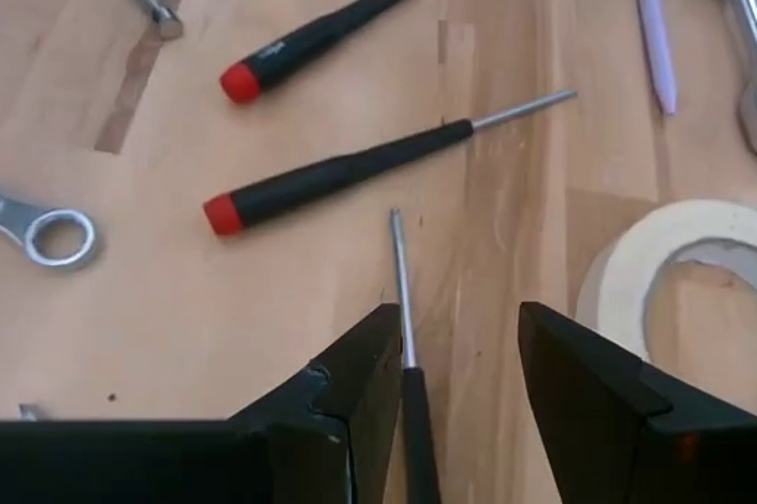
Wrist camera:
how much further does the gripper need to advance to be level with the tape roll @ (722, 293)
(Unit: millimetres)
79 millimetres
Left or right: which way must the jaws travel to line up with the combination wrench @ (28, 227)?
left
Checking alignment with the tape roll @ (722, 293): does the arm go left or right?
right
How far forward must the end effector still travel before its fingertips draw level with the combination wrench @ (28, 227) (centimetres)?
5.3 centimetres
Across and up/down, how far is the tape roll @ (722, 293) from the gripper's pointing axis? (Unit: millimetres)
right: 114 millimetres and down: 29 millimetres
